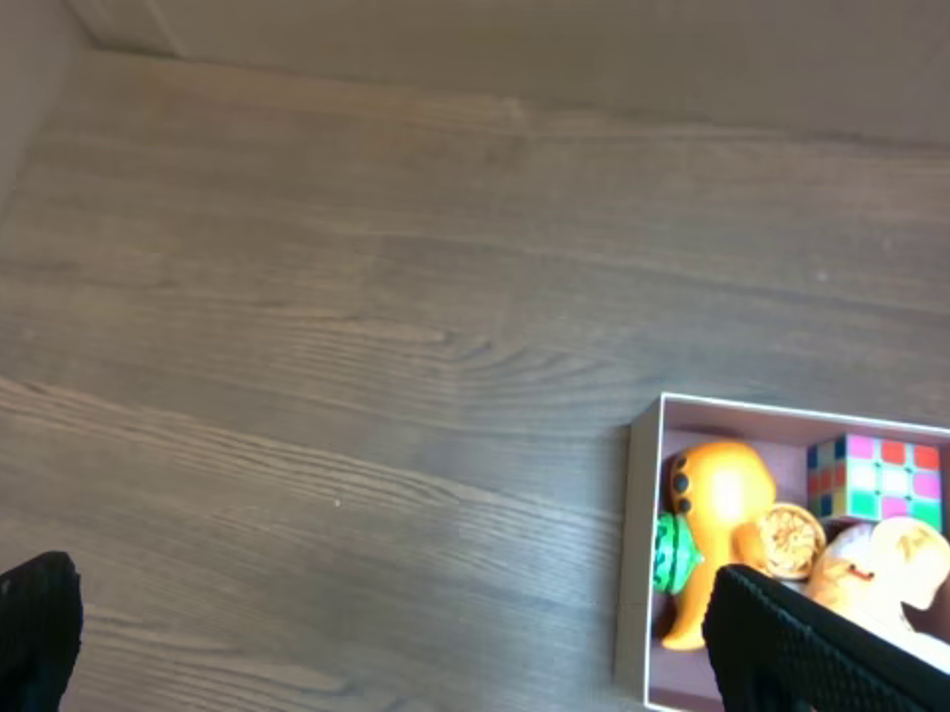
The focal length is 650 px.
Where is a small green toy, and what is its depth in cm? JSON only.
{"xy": [679, 556], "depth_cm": 41.7}
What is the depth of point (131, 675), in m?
0.491
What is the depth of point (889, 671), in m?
0.064
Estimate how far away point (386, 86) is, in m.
0.643
